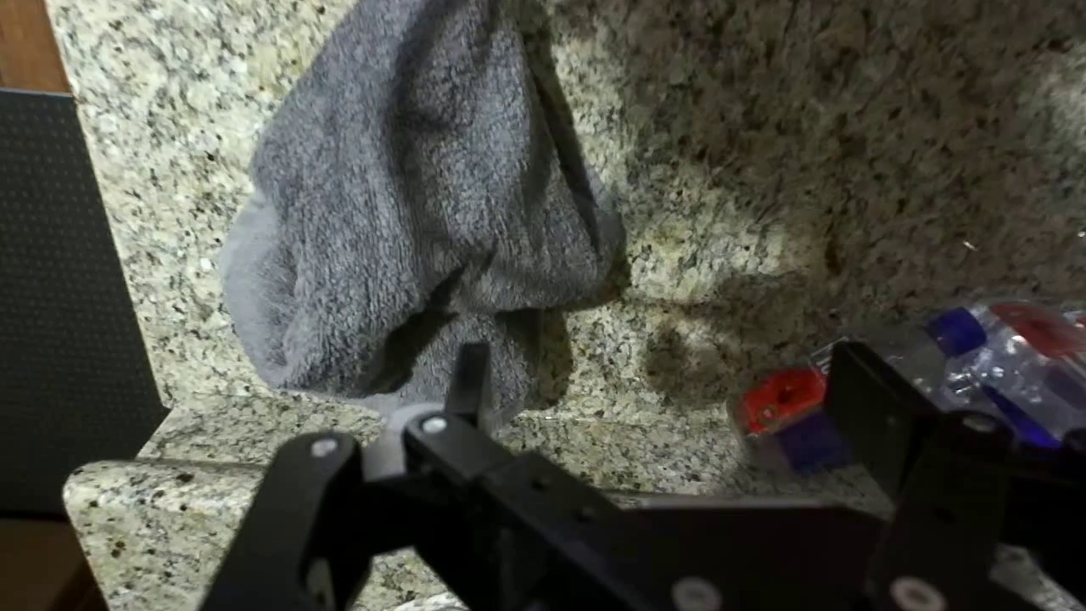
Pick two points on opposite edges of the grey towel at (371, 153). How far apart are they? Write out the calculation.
Physical size ≈ 13.2 cm
Opposite edges: (323, 46), (444, 311)
Apparent size = √((444 - 323)² + (311 - 46)²) = 291 px
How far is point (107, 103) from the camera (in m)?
0.392
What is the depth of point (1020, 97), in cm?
38.8
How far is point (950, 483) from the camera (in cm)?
9.3
